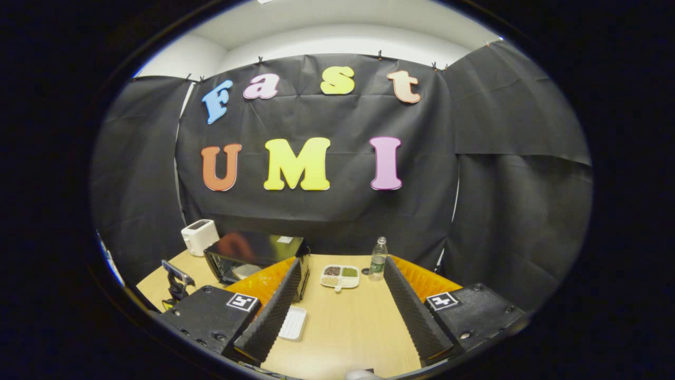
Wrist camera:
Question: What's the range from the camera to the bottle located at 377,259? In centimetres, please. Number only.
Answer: 57.0

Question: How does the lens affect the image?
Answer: It gives a round, fisheye view with curved distortion and black corners.

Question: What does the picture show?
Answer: A fisheye view of a two-jawed gripper over a wooden table with a bottle, a divided tray and other items, in front of black curtains with colorful letters.

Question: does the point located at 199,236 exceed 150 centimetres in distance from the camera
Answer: No

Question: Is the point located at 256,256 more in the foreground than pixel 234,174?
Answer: Yes

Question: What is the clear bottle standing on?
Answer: The light wooden table

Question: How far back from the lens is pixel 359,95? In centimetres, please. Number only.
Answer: 79.5

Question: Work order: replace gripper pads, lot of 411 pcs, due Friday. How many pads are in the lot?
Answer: 411 pcs

